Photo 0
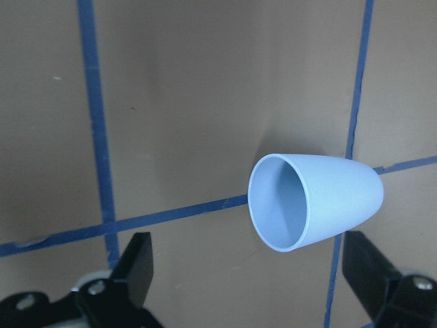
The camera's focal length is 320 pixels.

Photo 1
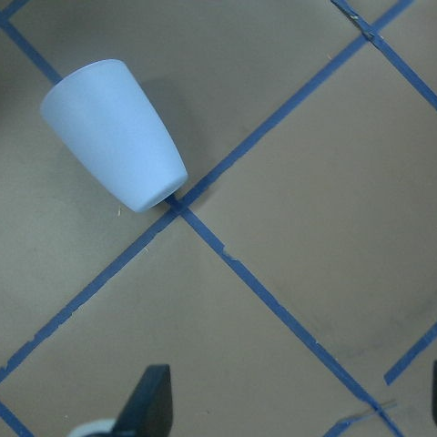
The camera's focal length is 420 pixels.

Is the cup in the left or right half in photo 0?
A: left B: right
B
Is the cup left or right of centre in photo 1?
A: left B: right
A
